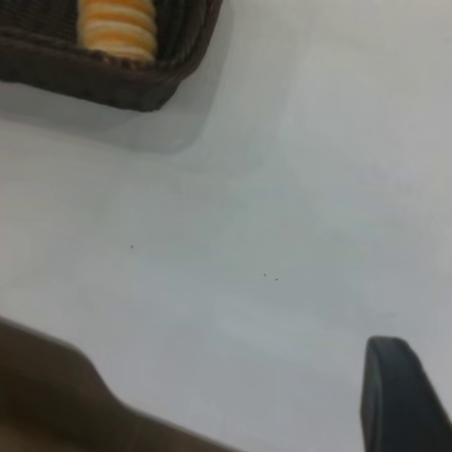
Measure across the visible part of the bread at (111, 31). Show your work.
True span: about 6.3 cm
Endpoints: (77, 31), (156, 31)
Span in the image = 156 - 77 = 79 px
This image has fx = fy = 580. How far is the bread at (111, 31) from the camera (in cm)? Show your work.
Distance from the camera = focal length * true span / span in the image = 580 * 6.3 / 79 = 46.3 cm
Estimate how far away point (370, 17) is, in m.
0.58
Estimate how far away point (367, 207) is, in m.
0.48
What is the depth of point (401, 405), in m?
0.10
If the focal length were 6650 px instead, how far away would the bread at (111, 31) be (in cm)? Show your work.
Distance from the camera = focal length * true span / span in the image = 6650 * 6.3 / 79 = 530.3 cm
